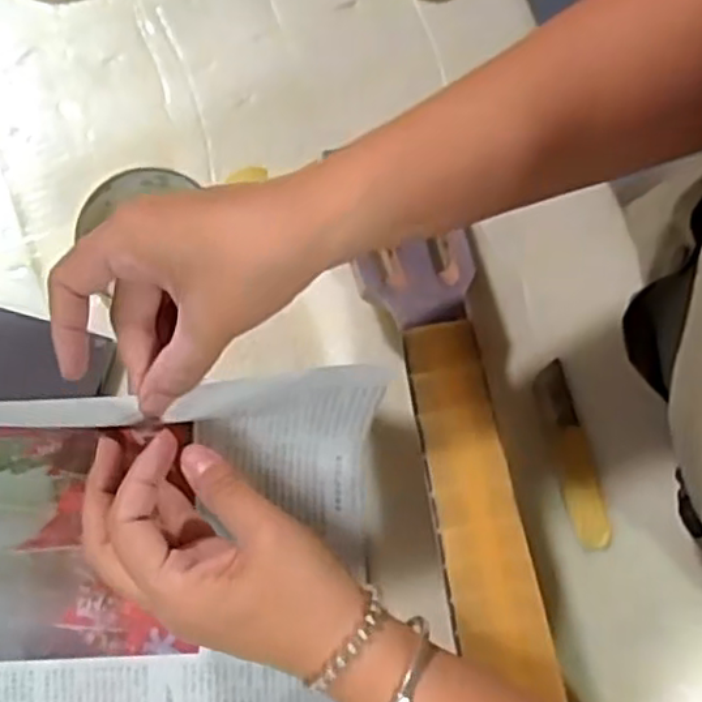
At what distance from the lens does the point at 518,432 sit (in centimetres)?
46.9

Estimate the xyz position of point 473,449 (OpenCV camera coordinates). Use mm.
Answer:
(56, 46, 399)

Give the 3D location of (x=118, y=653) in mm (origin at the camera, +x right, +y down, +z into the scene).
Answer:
(-120, 156, 419)

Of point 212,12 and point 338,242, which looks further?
point 212,12

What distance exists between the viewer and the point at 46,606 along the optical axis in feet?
1.35

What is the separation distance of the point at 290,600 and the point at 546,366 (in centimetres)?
22.9

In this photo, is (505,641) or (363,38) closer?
(505,641)

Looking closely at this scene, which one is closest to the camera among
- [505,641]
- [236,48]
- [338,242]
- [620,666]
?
[338,242]

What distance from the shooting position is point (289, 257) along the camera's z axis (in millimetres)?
314

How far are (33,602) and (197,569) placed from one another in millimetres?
149

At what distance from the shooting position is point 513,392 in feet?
1.55

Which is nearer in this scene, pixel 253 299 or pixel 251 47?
pixel 253 299

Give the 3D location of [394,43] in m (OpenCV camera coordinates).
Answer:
(0.025, -0.183, 0.511)

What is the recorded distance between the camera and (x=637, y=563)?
45.7 cm

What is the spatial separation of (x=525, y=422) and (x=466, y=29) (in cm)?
23.7

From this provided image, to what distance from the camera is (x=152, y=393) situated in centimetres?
34.0

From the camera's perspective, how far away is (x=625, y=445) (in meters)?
0.47

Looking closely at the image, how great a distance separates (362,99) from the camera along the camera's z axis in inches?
19.88

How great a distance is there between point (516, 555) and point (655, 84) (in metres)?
0.20

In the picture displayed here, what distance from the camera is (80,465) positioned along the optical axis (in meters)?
0.41

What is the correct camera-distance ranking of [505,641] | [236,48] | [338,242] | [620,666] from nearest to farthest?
[338,242], [505,641], [620,666], [236,48]

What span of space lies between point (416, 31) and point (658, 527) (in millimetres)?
314

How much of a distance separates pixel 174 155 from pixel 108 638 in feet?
0.89
